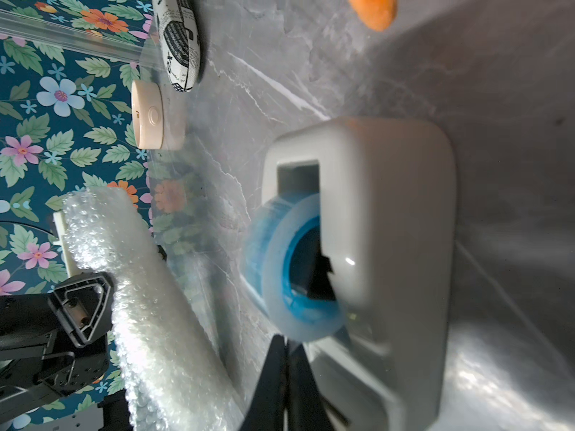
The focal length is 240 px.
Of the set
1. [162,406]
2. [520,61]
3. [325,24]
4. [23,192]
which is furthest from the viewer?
[23,192]

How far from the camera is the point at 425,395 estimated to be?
94 millimetres

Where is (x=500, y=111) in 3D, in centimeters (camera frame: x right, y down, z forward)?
(6.7, -3.1, 7.9)

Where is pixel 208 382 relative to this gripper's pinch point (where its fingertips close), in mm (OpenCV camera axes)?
(-78, 111, 152)

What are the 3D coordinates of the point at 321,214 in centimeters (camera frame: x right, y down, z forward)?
(1.0, 0.0, 7.5)

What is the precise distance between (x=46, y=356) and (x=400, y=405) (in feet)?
1.22

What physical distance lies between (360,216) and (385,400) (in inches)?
2.66

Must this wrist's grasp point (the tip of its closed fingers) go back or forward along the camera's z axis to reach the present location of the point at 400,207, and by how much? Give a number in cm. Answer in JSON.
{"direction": "back", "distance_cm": 2.4}

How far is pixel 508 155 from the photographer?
7.8cm

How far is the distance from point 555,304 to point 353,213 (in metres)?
0.07

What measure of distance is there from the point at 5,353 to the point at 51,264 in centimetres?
53.7

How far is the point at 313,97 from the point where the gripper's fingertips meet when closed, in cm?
12.4

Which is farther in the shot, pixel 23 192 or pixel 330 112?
pixel 23 192

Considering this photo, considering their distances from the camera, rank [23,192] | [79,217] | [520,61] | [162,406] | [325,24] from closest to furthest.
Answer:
[520,61] < [325,24] < [162,406] < [79,217] < [23,192]

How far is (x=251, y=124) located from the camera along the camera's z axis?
0.20 m

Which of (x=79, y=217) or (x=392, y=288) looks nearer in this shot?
(x=392, y=288)

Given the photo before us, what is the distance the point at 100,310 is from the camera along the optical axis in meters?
0.24

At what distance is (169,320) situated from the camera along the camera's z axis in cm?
24.7

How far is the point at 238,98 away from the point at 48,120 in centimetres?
70.3

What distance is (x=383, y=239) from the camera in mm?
70

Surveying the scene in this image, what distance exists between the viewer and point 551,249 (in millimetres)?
73

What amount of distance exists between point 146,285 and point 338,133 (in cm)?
25.9

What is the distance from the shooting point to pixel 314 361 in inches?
4.49

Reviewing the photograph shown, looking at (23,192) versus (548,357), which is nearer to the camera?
(548,357)

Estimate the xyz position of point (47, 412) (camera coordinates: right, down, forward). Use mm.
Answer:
(-694, 529, 680)

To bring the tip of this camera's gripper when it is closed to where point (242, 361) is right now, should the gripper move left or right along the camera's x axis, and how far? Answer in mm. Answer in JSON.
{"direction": "left", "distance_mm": 45}

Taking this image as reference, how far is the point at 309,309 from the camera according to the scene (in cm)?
8.0
